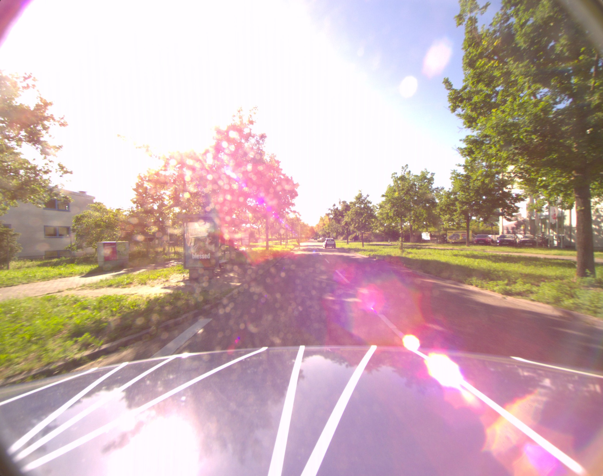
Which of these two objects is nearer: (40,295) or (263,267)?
(40,295)

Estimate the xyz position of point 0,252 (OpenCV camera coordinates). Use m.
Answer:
(-15.51, 0.62, 10.86)

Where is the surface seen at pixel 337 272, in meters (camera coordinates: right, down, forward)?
(1.66, 1.53, 10.17)

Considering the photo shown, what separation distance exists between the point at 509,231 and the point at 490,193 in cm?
1432

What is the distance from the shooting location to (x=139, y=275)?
31.9ft

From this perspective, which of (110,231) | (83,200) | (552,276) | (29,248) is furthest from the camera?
(83,200)

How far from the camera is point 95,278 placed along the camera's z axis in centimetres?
911

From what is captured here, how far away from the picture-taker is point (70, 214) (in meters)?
22.3

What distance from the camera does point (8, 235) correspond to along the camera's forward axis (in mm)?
11250

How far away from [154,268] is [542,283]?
669 inches

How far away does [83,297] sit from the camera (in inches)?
242

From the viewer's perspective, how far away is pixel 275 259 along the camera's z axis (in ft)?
51.6

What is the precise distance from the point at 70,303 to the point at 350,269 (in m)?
10.1

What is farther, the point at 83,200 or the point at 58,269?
the point at 83,200

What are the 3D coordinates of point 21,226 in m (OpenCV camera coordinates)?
(-25.26, -1.23, 19.06)

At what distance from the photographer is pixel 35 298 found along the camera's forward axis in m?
5.96

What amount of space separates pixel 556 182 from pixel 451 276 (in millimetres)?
4406

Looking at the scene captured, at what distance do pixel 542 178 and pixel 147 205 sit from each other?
1185 inches

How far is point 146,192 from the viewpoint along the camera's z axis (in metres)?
22.9

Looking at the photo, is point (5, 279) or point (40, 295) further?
point (5, 279)

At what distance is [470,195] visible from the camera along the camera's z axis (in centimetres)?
2120

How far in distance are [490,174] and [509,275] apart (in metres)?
4.05

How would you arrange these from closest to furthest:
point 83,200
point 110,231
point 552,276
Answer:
1. point 552,276
2. point 110,231
3. point 83,200
